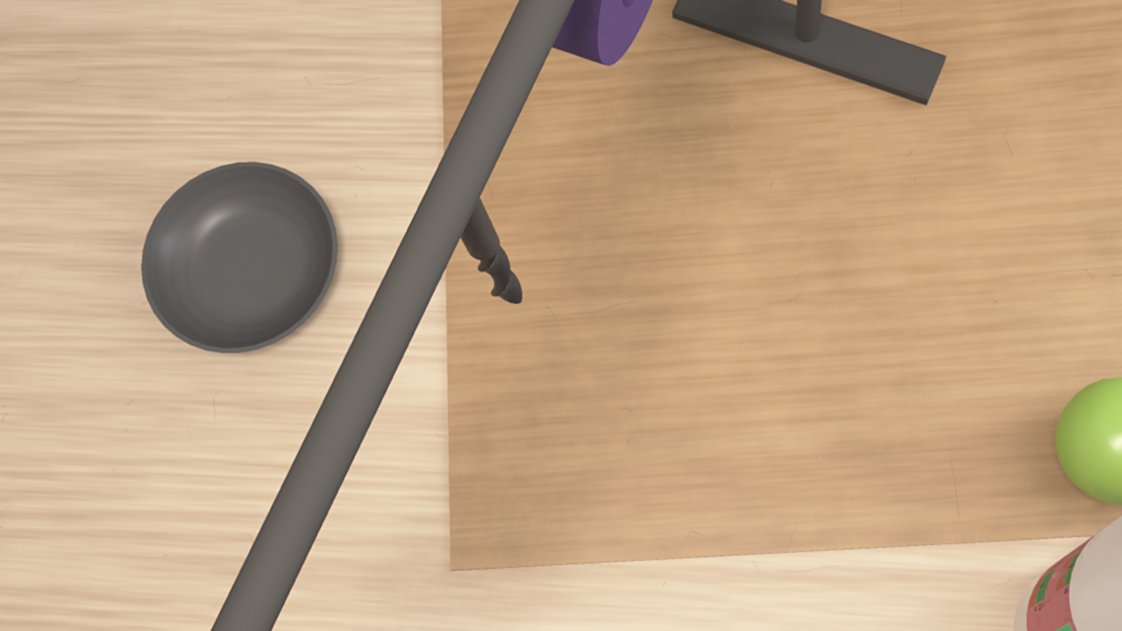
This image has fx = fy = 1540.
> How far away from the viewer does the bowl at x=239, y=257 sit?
approximately 918 millimetres
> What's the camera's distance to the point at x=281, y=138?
approximately 942 millimetres
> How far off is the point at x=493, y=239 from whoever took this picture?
approximately 461 millimetres
